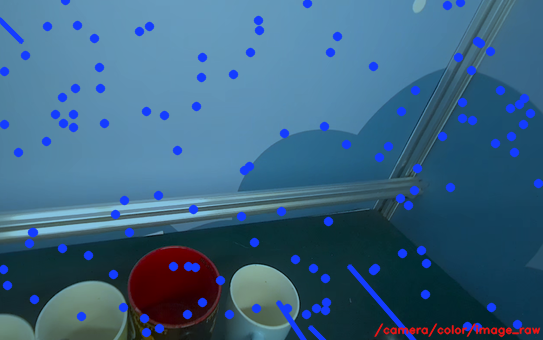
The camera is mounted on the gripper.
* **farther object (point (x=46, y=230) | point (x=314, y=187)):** point (x=314, y=187)
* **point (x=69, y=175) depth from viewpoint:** 38 centimetres
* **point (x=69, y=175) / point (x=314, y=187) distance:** 44 centimetres
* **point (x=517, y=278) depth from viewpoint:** 60 centimetres
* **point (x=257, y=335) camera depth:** 30 centimetres
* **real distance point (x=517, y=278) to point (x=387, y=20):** 48 centimetres
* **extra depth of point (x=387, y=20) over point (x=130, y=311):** 25 centimetres
